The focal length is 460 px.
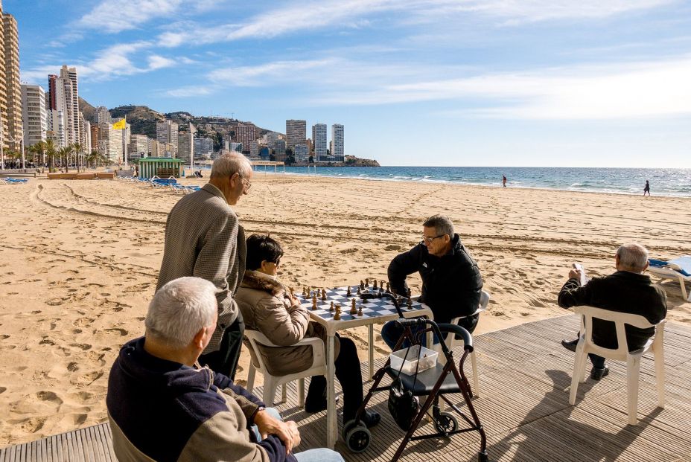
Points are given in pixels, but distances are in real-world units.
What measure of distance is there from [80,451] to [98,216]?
12324 mm

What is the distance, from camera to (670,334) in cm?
509

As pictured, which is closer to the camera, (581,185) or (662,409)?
(662,409)

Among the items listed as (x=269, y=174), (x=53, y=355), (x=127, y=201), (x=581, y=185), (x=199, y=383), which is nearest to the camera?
(x=199, y=383)

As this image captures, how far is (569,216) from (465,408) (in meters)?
15.1

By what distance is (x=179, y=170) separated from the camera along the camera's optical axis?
37.1 meters

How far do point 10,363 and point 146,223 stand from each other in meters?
8.98

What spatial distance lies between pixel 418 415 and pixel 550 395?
162 centimetres

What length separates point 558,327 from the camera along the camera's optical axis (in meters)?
5.24

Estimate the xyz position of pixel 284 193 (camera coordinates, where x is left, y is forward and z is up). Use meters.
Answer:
(3.40, 25.72, 2.13)

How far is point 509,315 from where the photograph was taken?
19.0ft

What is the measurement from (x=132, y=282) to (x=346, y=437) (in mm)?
4986

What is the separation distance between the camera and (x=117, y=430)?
1.51 m

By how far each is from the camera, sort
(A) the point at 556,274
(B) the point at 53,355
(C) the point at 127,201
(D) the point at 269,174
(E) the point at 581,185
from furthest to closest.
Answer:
(D) the point at 269,174 > (E) the point at 581,185 > (C) the point at 127,201 > (A) the point at 556,274 > (B) the point at 53,355

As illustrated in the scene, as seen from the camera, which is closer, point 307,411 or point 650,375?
point 307,411

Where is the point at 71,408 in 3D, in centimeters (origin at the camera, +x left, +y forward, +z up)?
(200, 336, -130)

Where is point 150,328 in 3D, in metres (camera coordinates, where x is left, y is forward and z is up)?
(0.66, 1.55, -0.33)

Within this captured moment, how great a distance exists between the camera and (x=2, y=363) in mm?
4039

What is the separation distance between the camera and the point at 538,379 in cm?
396

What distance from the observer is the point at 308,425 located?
10.6ft

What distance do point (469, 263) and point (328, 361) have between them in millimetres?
1379

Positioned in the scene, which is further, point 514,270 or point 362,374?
point 514,270

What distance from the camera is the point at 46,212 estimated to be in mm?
14320
